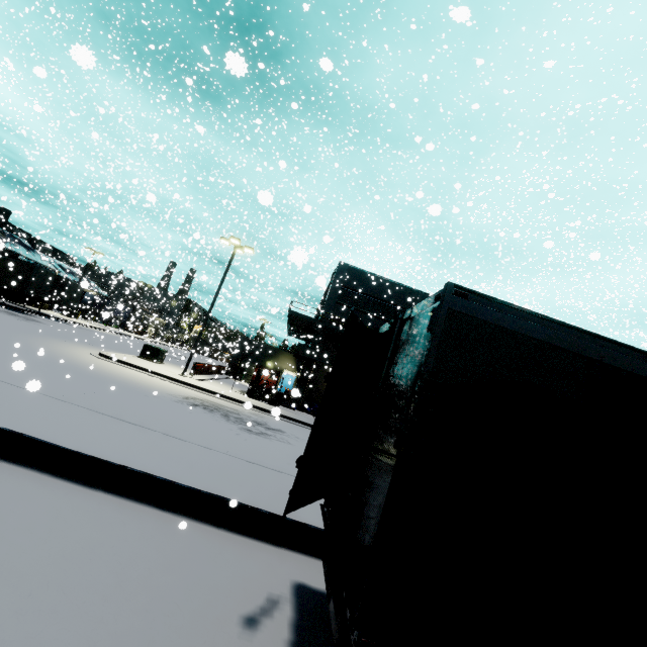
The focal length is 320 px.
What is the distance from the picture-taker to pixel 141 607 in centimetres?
343

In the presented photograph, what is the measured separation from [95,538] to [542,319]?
5.84 metres

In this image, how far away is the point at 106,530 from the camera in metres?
4.45

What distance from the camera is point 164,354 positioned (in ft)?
80.9

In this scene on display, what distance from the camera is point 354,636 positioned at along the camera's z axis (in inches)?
92.7

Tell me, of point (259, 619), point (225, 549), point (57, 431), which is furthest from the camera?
point (57, 431)

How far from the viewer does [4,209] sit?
41.2 metres

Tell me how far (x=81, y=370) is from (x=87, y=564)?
1228 cm

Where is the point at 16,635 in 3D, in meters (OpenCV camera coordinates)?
(-2.60, 2.64, 2.74)

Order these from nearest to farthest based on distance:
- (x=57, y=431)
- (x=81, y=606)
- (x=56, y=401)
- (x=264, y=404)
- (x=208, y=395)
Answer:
(x=81, y=606)
(x=57, y=431)
(x=56, y=401)
(x=208, y=395)
(x=264, y=404)

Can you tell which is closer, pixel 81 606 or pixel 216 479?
pixel 81 606

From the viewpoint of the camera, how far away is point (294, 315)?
28.8 m

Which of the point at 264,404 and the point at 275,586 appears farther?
the point at 264,404

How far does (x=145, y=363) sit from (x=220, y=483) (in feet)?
59.8

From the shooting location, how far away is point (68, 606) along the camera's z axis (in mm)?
3156

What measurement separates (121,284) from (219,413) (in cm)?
6771

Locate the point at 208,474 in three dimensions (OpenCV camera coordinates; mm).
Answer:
(-2258, 2975, 6367)

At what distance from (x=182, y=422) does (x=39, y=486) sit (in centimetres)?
595

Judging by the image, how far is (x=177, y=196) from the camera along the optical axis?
10133 millimetres

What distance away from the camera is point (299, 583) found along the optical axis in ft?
15.6

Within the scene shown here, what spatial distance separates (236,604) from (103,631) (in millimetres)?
1447

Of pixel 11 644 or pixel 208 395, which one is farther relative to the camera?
pixel 208 395

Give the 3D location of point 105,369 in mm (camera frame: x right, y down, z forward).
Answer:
(-10591, 2236, 15727)
